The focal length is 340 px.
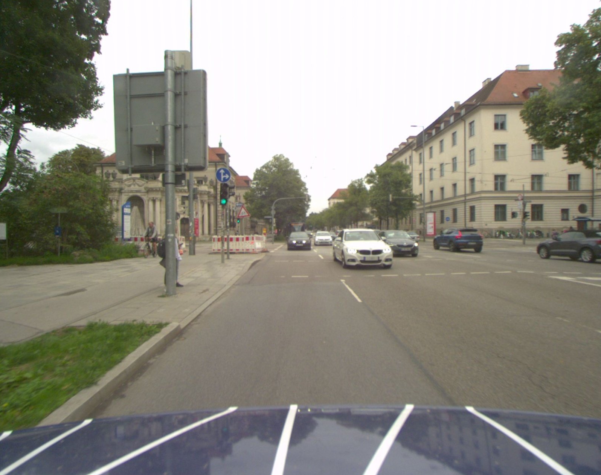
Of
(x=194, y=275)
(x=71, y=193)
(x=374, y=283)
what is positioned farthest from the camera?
(x=71, y=193)

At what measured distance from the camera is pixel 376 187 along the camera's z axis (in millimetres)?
61032

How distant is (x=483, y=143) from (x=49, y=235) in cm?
5001

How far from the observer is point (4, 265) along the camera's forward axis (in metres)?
13.4

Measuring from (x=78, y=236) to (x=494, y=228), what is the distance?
4813 centimetres

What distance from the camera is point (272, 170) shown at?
51185 millimetres

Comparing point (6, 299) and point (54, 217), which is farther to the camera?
point (54, 217)

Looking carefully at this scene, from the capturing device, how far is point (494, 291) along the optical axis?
8.29m

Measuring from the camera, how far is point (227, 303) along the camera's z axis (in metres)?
7.76

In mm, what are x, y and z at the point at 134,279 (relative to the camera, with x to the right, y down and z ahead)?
(-5275, 1313, 10724)

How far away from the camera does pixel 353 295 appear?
26.6 feet

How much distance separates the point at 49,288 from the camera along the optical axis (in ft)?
29.8

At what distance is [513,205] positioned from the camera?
155 ft

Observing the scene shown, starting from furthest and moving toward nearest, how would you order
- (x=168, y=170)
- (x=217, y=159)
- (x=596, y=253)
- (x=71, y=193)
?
1. (x=217, y=159)
2. (x=596, y=253)
3. (x=71, y=193)
4. (x=168, y=170)

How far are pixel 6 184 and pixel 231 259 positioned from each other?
37.3ft

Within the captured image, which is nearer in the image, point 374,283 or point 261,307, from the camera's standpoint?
point 261,307

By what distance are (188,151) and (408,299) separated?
593 cm

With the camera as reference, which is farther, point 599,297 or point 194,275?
point 194,275

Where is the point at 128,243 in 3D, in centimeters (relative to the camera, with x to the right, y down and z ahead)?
(-925, 35, 1823)

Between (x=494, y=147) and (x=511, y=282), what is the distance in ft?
148

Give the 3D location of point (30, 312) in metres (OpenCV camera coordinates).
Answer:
(-5.27, 1.47, 6.59)

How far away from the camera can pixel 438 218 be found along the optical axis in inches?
2456

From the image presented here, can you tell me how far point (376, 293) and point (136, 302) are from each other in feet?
18.3
